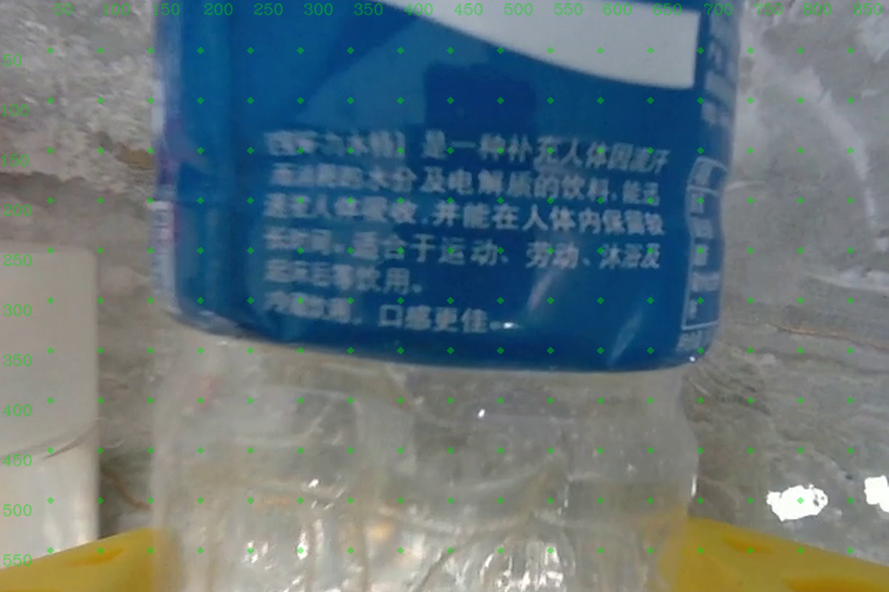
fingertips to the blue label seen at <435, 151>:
63 millimeters
